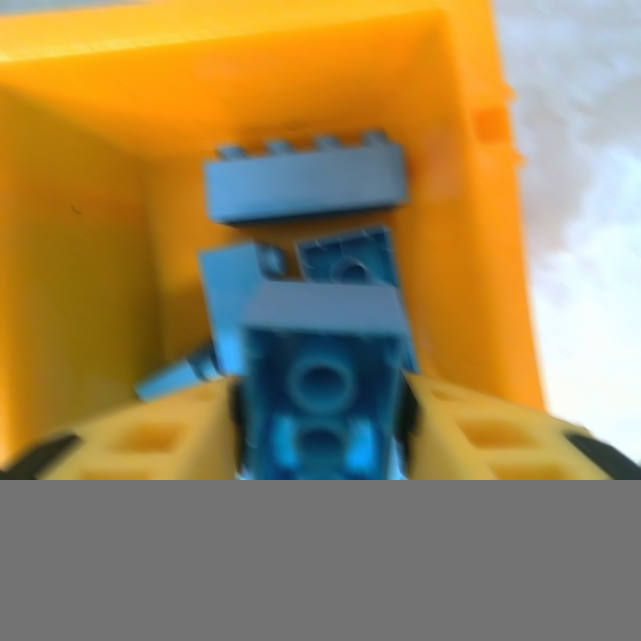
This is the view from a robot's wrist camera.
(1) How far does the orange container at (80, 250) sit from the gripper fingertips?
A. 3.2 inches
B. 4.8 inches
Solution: A.
